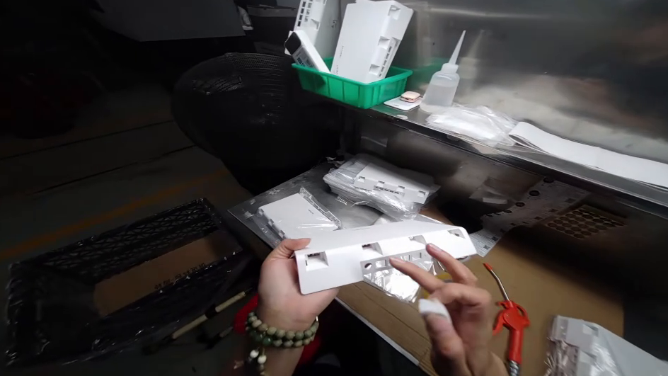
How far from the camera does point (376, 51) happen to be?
43.9 cm

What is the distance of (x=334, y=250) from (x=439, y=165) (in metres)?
0.650

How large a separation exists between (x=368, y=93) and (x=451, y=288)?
483 millimetres

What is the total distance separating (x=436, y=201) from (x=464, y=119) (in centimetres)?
41.0

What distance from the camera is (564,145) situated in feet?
1.135

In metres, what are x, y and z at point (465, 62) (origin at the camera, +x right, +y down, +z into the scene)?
(0.291, -0.369, 0.444)

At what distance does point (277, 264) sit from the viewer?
25.1 centimetres

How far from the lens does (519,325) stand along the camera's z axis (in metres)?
0.443

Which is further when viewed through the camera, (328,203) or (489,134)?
(328,203)

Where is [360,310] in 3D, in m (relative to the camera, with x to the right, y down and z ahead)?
(0.064, 0.374, 0.515)

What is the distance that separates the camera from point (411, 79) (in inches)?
21.72

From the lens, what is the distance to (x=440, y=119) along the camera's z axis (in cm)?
43.0

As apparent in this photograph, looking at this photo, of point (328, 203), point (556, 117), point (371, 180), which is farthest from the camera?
point (328, 203)

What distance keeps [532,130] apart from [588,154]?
110 millimetres

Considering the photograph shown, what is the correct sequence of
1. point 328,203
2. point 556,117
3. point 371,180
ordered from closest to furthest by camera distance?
point 556,117 < point 371,180 < point 328,203

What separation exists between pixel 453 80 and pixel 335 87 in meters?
0.255

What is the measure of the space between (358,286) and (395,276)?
0.108m

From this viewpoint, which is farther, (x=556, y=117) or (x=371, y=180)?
(x=371, y=180)

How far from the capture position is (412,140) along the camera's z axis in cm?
75.7

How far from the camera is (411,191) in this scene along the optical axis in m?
0.630

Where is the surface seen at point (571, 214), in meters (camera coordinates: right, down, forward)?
(0.590, 0.087, 0.464)

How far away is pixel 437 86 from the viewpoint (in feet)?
1.431
